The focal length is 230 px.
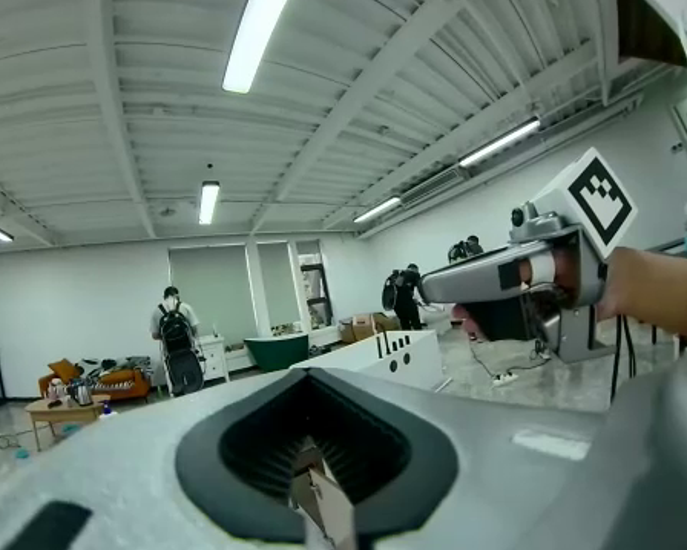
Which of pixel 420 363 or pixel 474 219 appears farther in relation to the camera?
pixel 474 219

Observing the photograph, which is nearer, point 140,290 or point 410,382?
point 410,382

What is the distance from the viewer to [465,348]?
11.006 feet

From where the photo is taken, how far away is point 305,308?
16.855 ft

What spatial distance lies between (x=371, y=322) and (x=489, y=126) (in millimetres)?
3793

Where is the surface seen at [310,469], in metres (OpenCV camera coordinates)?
(-0.081, 0.627, 0.624)

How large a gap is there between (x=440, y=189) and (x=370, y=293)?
2.990m

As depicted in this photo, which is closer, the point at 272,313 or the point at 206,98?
the point at 206,98

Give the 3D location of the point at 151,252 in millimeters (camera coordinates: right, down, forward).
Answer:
(-3536, -383, 3369)

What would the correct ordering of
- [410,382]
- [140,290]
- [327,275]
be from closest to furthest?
[410,382]
[140,290]
[327,275]

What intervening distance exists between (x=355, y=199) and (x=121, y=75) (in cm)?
402.6

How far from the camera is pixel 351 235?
19.417ft

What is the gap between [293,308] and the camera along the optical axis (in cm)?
502.4

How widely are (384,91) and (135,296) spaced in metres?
4.769

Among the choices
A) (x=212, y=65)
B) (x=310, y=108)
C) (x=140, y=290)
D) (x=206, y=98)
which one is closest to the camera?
(x=212, y=65)

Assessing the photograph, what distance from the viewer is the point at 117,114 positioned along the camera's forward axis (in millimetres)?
942

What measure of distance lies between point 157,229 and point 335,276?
3893mm

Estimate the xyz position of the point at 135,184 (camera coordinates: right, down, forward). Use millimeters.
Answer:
(-2192, -958, 1751)

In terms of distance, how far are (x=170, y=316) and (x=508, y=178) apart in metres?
5.321

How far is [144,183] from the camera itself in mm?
2046

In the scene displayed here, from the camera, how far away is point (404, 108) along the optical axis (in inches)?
84.22

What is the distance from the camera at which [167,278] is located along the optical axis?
138.56 inches

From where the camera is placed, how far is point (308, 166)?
8.394ft
